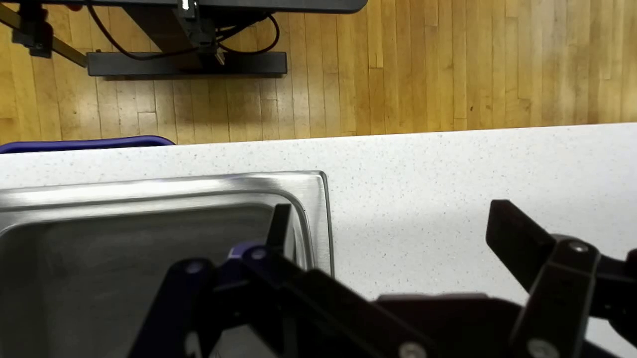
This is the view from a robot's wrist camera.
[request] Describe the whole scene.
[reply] The camera looks down on a pale speckled surface with a metal basin set into its left side. Black gripper parts reach in from the bottom, and a wooden floor with some dark equipment and a cable is visible at the top.
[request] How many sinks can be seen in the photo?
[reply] There is one sink in the photo.
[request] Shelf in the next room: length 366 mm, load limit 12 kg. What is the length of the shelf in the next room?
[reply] 366 mm
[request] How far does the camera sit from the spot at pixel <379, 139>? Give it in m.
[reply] 0.508 meters
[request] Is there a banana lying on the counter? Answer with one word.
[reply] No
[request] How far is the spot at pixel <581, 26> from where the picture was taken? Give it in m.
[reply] 1.563 meters
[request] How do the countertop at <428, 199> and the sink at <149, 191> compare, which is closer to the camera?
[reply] the sink
